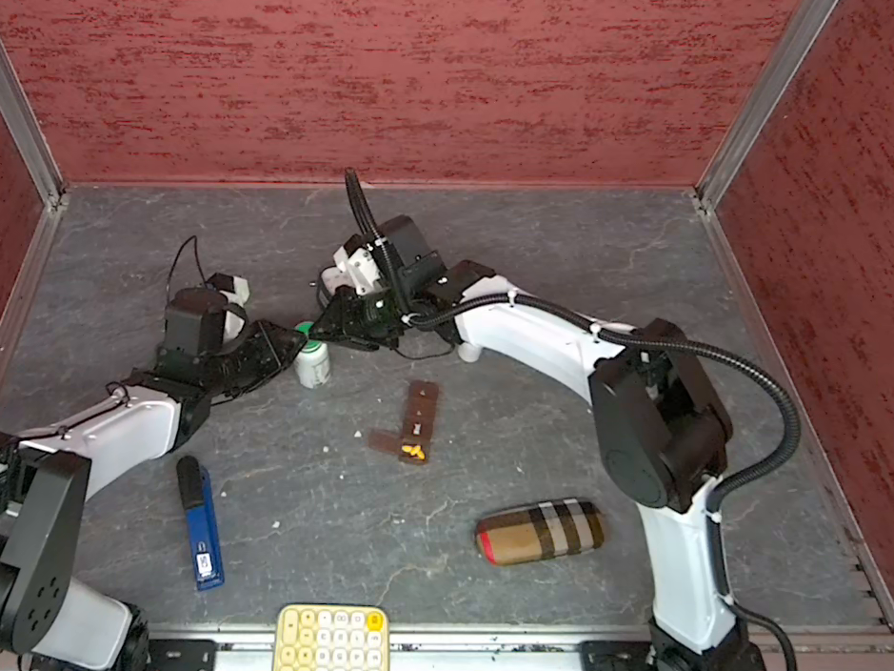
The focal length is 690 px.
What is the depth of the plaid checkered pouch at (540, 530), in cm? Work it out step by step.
Edges: (475, 543), (604, 517)
True size ≈ 16.3 cm
Size in pixels = sqrt((604 - 475)^2 + (543 - 517)^2) = 132 px
Distance = focal length * true size / size in pixels = 690 * 16.3 / 132 = 85.2 cm
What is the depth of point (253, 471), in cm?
91.3
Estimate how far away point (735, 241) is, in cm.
121.8
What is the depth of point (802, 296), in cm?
103.8
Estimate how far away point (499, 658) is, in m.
0.78
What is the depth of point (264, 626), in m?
0.80
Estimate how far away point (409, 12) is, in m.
0.99
